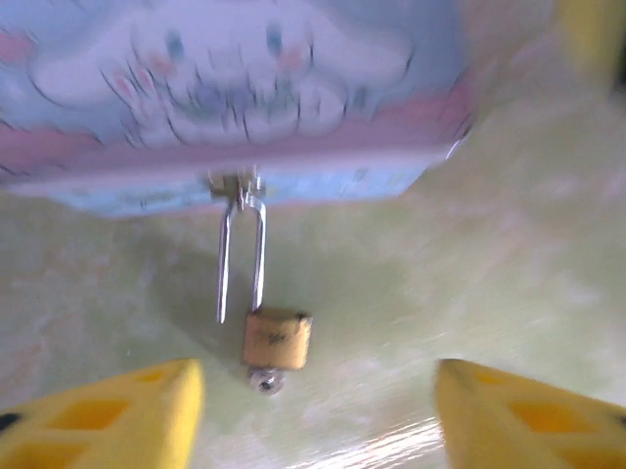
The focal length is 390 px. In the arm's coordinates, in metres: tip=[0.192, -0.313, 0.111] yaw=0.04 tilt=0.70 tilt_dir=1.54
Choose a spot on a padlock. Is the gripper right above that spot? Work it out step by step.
Padlock: pixel (278, 338)
Going straight down, the gripper lands at: (307, 332)
Offset right in the picture ≈ -0.013 m
Offset up in the picture ≈ -0.003 m
Picture right, in the arm's axes = (cos(yaw), sin(yaw)) = (cos(0.04), sin(0.04)) = (0.999, 0.040)
Picture up, in the arm's axes = (-sin(yaw), cos(yaw)) = (-0.040, 0.999)
Move = offset right × picture right + offset up × picture up = -0.013 × (0.999, 0.040) + (-0.003) × (-0.040, 0.999) = (-0.013, -0.004) m
Target = tip + move = (0.192, -0.313) + (-0.013, -0.004) = (0.179, -0.317) m
Distance to move = √((-0.013)² + (-0.004)²) = 0.014 m
Lined up (within 0.02 m)? 0.014 < 0.02, so yes
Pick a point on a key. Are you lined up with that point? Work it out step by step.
Key: pixel (263, 381)
Going straight down, the gripper lands at: (307, 332)
Offset right in the picture ≈ -0.020 m
Offset up in the picture ≈ -0.025 m
Picture right, in the arm's axes = (cos(yaw), sin(yaw)) = (cos(0.04), sin(0.04)) = (0.999, 0.040)
Picture up, in the arm's axes = (-sin(yaw), cos(yaw)) = (-0.040, 0.999)
Move = offset right × picture right + offset up × picture up = -0.020 × (0.999, 0.040) + (-0.025) × (-0.040, 0.999) = (-0.019, -0.026) m
Target = tip + move = (0.192, -0.313) + (-0.019, -0.026) = (0.173, -0.339) m
Distance to move = √((-0.019)² + (-0.026)²) = 0.032 m
Lined up (within 0.02 m)? 0.032 ≥ 0.02, so no
